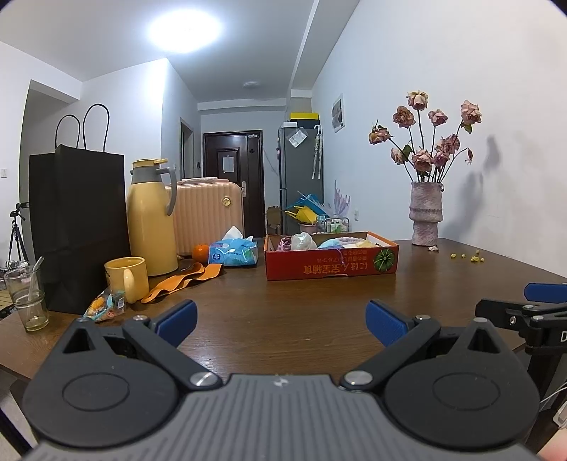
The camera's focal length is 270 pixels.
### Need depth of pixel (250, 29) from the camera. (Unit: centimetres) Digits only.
212.0

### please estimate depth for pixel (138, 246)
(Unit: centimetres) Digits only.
60.9

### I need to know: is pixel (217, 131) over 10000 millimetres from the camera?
no

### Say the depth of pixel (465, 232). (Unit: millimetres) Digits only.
895

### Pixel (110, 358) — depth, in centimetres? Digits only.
5.7

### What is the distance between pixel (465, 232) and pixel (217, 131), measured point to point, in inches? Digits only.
186.0

